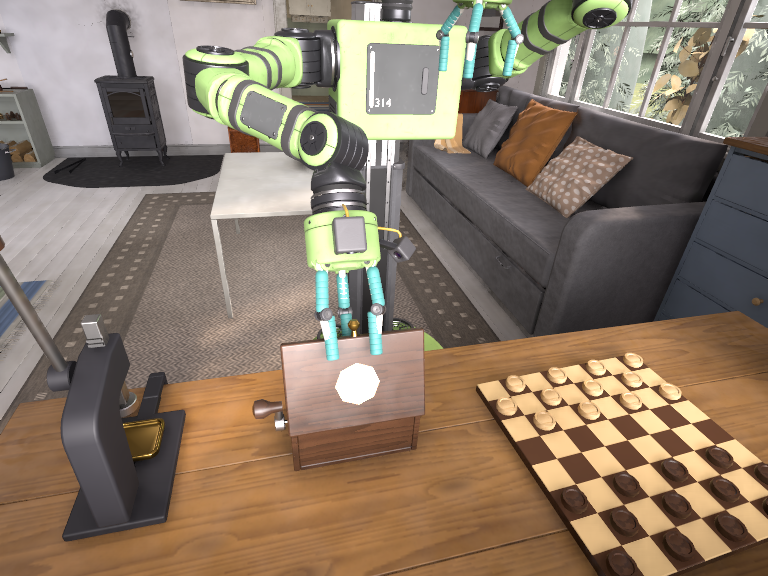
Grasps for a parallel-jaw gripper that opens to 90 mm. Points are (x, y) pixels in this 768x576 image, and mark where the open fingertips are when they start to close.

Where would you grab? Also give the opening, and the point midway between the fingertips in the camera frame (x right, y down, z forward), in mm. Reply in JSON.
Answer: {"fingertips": [[655, 472], [691, 471]], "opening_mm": 47, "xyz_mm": [362, 231, 543]}

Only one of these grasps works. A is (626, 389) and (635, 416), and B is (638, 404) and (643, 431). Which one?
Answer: A

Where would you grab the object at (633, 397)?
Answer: [[612, 394], [649, 411]]

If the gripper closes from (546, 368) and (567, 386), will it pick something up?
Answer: Yes

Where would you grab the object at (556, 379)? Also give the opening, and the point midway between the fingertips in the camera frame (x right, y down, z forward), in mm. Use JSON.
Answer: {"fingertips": [[539, 371], [573, 383]], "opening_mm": 51, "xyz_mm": [272, 141, 686]}

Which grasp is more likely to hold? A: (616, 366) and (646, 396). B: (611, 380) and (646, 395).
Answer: A

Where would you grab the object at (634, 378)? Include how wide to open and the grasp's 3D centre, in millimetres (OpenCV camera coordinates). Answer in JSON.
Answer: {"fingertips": [[614, 373], [648, 388]], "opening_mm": 50, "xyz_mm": [390, 147, 685]}

